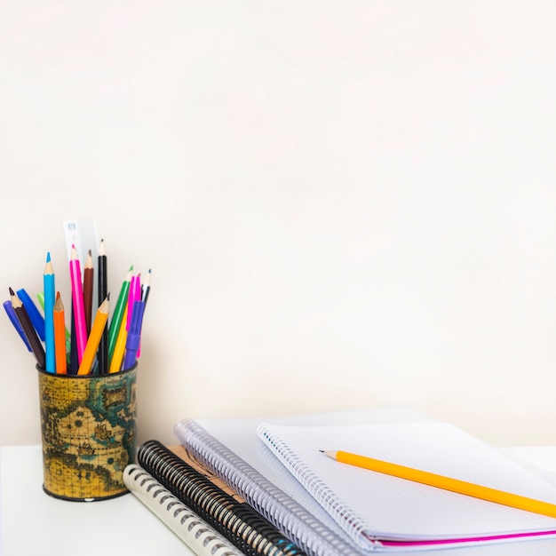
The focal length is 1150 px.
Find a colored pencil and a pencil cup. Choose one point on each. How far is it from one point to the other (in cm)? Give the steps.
Colored pencil: pixel (102, 295), depth ~ 91.1 cm
Pencil cup: pixel (87, 432), depth ~ 87.6 cm
Offset across the image ~ 10.5 cm
Depth offset = 91.1 - 87.6 = 3.5 cm
Straight-line distance = sqrt(offset across the image**2 + depth offset**2) = sqrt(10.5**2 + 3.5**2) = 11.1 cm
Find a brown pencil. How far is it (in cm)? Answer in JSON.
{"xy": [27, 329], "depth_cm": 88.4}
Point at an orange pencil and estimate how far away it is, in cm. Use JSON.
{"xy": [59, 337], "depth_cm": 86.8}
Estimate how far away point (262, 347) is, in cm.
103.5
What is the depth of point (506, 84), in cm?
105.1
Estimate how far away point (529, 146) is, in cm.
106.3
